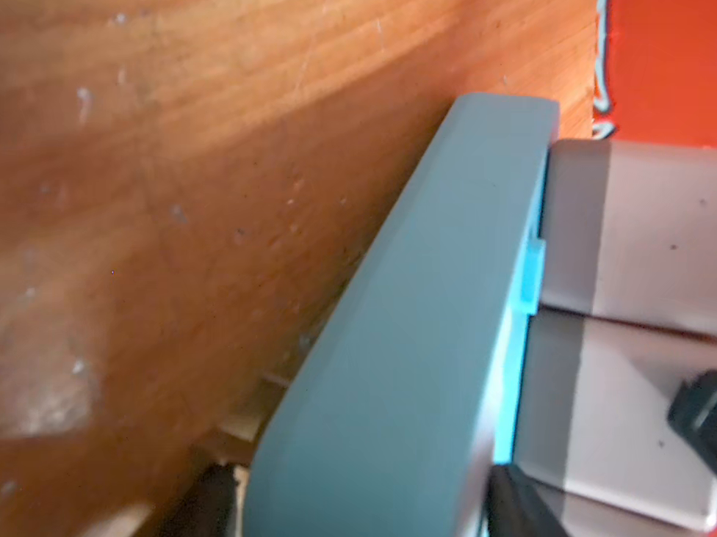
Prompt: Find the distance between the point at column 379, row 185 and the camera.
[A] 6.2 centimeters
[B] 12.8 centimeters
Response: [B]

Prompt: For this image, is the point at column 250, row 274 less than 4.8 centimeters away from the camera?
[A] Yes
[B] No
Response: [B]

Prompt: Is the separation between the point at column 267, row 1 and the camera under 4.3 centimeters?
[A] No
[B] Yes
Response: [A]

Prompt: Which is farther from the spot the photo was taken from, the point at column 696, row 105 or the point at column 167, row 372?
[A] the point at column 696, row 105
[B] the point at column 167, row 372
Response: [A]

